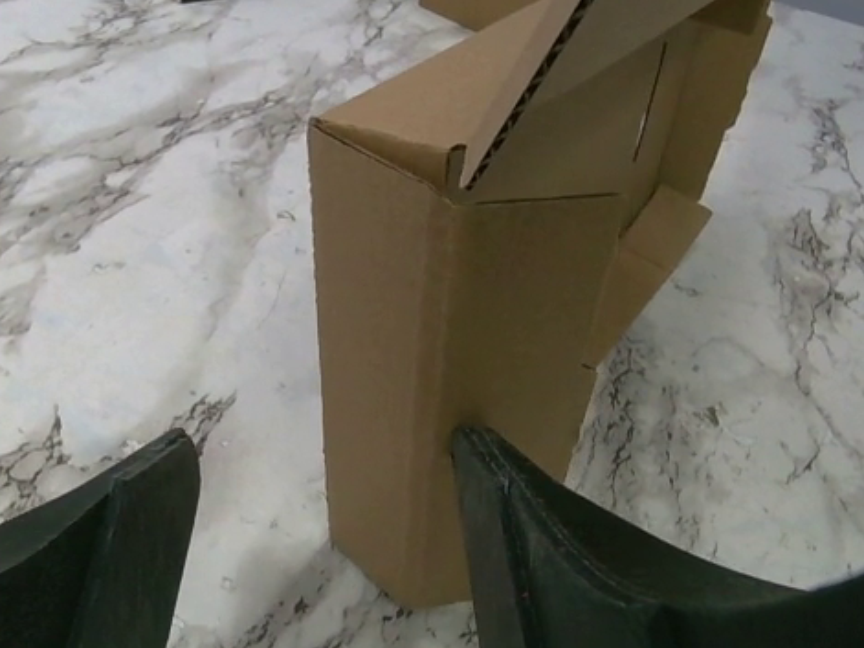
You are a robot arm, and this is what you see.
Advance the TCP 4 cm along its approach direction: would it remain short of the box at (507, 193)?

no

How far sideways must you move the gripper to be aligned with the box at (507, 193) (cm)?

right: 3.3 cm

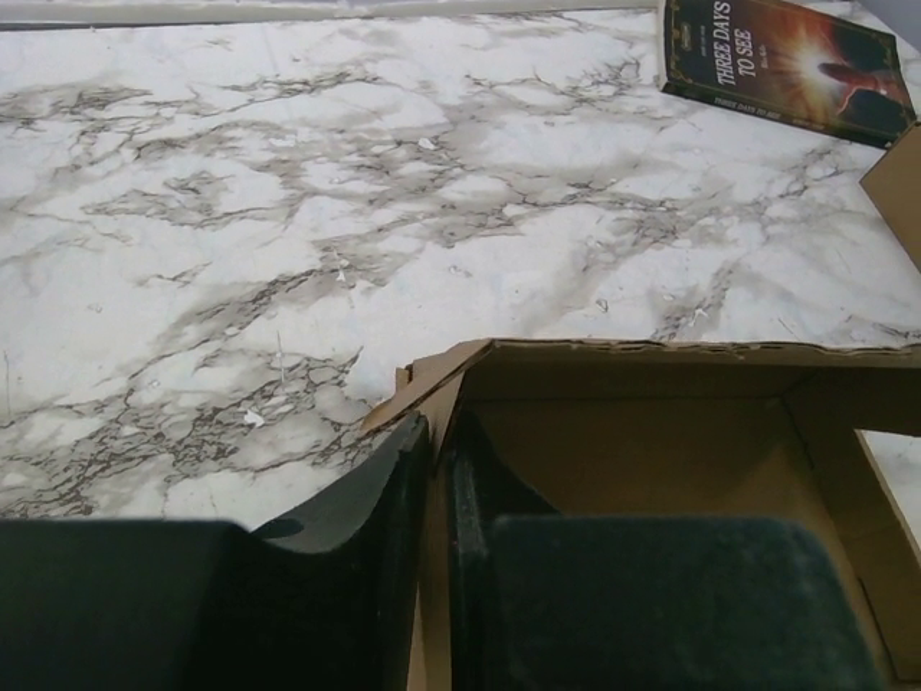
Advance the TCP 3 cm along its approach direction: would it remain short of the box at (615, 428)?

yes

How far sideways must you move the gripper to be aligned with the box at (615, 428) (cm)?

right: 7.5 cm

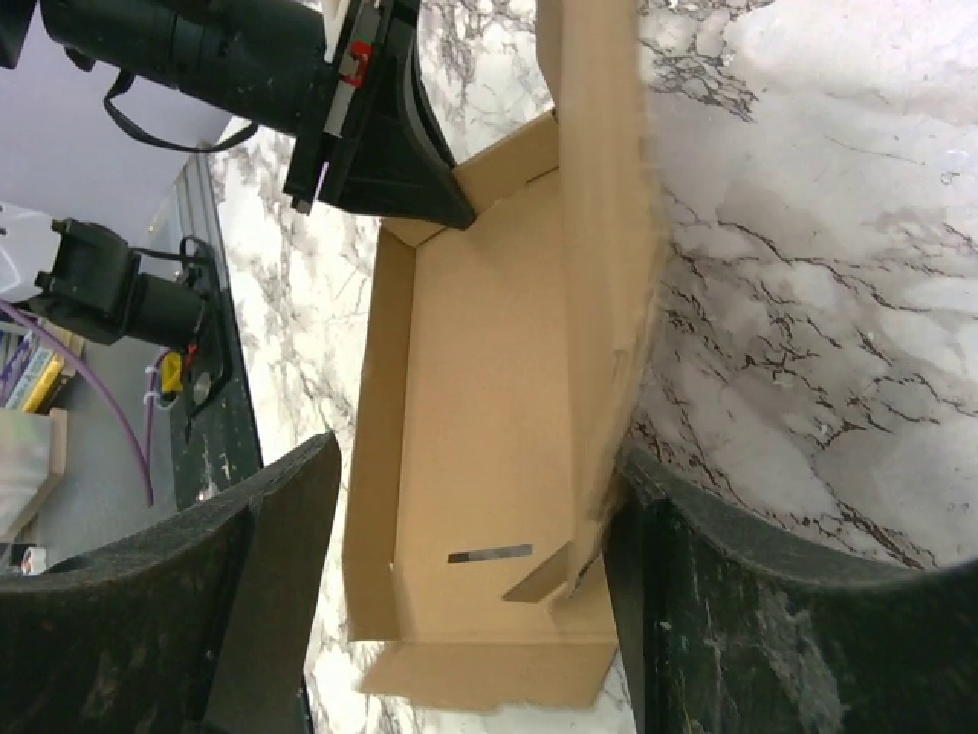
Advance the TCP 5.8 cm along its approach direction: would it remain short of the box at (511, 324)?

yes

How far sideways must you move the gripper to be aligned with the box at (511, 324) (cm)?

right: 1.9 cm

